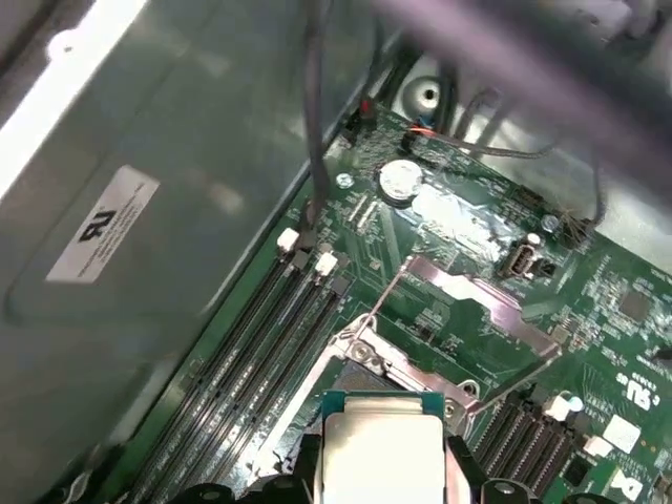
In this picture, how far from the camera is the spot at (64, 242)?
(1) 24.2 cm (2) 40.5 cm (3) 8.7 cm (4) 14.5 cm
(3)
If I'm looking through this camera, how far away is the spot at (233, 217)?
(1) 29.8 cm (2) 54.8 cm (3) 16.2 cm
(3)
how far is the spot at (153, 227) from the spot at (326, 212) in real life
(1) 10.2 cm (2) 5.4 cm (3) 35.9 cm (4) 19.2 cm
(1)
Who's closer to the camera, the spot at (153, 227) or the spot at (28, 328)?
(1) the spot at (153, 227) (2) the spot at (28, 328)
(2)
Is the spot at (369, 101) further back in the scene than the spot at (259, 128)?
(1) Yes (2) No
(1)
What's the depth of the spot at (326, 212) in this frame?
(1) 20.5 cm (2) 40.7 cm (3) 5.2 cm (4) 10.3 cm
(1)
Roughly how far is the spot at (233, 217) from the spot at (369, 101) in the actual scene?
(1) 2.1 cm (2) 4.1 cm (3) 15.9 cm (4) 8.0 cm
(4)
